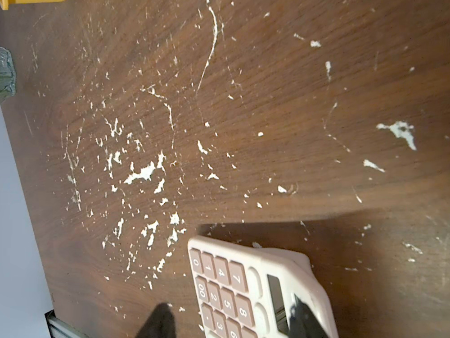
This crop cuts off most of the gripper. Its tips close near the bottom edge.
1. Does the TCP fall short of the calculator after 52mm along its heading?
Yes
2. Tell me which way, left or right, the TCP should go for the calculator.
Right, as far as I can tell.
